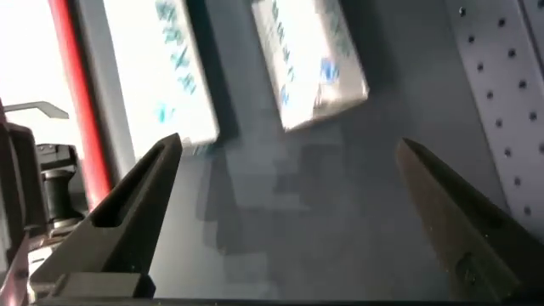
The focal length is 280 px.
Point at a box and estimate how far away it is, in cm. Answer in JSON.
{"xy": [320, 86], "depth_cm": 15.9}
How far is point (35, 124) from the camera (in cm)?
79.0
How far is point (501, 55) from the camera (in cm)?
21.8
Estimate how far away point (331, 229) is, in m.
0.208
